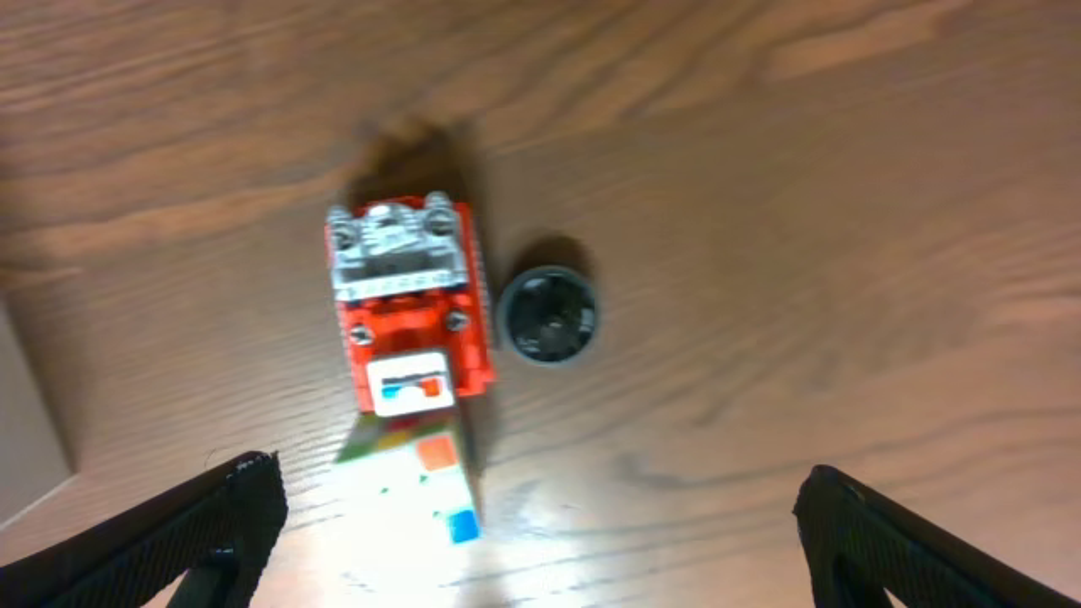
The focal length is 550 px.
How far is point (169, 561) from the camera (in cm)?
6.9
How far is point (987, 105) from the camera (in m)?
0.31
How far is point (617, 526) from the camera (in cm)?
32.7
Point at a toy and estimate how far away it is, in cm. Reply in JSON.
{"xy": [402, 252], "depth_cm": 23.2}
